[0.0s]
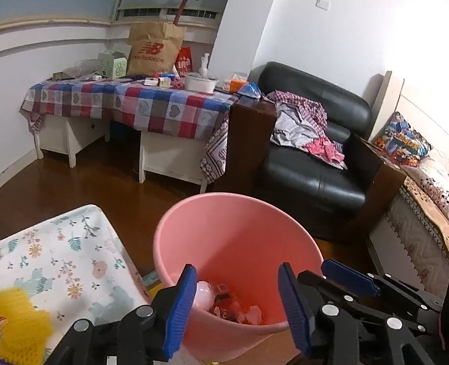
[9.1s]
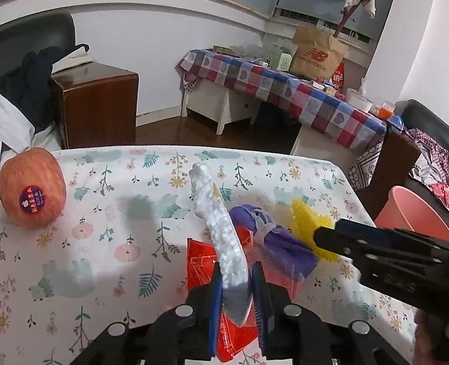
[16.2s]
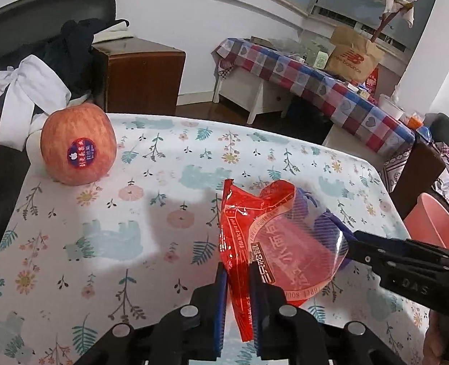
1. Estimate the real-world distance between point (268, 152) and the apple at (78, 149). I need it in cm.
22.6
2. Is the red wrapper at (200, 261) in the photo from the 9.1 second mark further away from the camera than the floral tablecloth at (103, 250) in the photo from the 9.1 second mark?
No.
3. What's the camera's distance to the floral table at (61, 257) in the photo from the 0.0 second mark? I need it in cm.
21.4
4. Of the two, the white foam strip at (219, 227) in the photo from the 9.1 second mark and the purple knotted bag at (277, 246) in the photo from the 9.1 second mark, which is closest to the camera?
white foam strip
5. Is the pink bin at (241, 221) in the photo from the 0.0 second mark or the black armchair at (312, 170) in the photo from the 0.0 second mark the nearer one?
pink bin
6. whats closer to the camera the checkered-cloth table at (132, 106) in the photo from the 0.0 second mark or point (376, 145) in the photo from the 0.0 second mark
checkered-cloth table at (132, 106) in the photo from the 0.0 second mark
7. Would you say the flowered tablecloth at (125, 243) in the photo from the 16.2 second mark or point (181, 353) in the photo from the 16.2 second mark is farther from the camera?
flowered tablecloth at (125, 243) in the photo from the 16.2 second mark
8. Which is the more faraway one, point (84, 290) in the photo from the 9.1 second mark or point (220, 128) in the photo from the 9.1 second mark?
point (220, 128) in the photo from the 9.1 second mark
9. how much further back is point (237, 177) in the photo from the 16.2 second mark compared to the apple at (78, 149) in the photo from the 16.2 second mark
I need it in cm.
9.4
